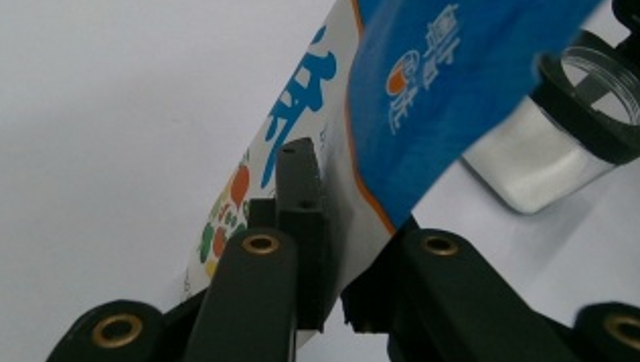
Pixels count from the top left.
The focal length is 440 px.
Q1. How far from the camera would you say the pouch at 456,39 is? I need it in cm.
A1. 6

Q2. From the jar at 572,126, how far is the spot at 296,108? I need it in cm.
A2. 17

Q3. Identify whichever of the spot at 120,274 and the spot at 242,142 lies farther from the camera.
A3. spot at 242,142

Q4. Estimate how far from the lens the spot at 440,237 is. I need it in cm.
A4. 8

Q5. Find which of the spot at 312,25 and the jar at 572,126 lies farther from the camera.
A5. spot at 312,25

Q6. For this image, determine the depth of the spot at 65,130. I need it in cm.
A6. 21

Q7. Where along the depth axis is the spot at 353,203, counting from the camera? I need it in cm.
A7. 9

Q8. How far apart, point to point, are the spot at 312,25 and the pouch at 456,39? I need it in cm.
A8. 28

